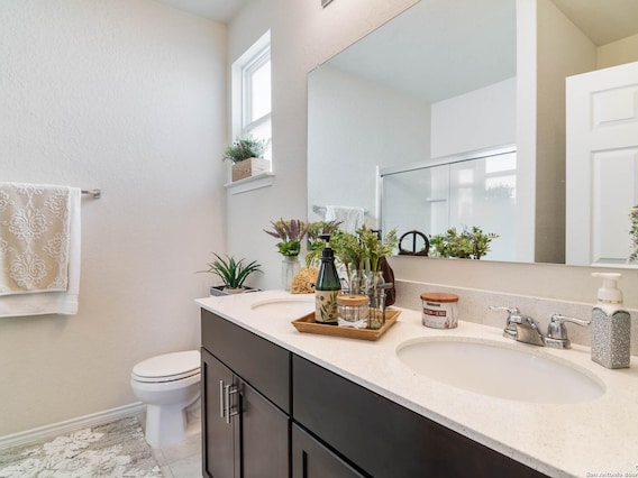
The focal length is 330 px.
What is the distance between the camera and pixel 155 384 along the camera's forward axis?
170cm

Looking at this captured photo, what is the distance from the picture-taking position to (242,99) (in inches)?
95.5

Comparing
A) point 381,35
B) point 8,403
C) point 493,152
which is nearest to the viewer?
point 493,152

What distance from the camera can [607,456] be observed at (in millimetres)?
408

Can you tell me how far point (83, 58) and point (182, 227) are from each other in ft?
3.67

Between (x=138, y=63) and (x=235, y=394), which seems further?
(x=138, y=63)

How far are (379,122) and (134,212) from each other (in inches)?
64.8

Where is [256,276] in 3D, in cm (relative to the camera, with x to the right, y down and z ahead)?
(-39, 24, 211)

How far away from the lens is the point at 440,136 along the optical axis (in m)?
1.14

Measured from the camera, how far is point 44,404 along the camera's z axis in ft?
6.10

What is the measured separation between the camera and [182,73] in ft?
7.49

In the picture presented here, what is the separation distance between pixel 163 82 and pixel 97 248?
3.77ft

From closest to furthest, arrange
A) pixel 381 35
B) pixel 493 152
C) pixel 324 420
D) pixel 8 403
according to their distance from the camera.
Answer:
1. pixel 324 420
2. pixel 493 152
3. pixel 381 35
4. pixel 8 403

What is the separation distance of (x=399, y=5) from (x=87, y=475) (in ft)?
7.91

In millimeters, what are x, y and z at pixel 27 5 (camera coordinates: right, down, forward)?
(-1571, -1262, 1815)

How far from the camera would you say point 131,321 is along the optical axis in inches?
83.4

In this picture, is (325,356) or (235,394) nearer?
(325,356)

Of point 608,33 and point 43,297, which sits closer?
point 608,33

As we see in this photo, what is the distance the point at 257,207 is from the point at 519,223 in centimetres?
152

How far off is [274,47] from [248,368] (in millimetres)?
1765

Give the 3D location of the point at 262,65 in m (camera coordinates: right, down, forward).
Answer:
(-0.39, -1.20, 2.30)

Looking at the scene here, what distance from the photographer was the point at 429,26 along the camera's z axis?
3.83 ft

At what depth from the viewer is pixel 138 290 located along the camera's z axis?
7.04ft
